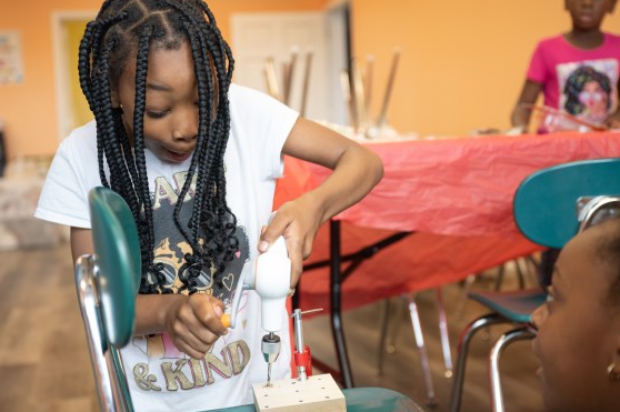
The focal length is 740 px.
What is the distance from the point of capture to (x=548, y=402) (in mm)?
769

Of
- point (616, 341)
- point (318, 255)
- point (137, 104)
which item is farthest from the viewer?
point (318, 255)

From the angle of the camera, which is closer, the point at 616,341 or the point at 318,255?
the point at 616,341

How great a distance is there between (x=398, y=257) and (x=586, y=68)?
2.87 ft

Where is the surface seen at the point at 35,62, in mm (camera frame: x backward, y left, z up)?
(-7172, 2653, 1383)

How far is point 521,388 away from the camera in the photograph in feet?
6.90

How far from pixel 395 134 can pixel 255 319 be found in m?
1.41

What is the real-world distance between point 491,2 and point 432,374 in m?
2.24

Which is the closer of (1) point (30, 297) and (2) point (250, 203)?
(2) point (250, 203)

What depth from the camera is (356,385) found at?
7.11ft

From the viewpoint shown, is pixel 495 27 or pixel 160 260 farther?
pixel 495 27

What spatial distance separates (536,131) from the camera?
188 centimetres

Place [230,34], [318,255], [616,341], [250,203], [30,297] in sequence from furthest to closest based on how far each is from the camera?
[230,34]
[30,297]
[318,255]
[250,203]
[616,341]

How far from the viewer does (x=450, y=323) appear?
2819 millimetres

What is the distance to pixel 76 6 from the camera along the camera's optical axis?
7.20 metres

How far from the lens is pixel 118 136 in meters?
0.91

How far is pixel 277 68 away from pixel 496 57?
3.75 metres

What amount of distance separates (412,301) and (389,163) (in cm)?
69

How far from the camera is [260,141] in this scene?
1.01 meters

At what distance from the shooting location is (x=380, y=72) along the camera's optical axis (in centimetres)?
587

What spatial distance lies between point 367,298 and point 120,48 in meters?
1.30

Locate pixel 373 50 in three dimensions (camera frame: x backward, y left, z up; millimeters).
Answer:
(-5921, -512, 1247)

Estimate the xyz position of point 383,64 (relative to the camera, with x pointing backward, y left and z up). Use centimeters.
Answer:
(-571, -57, 109)
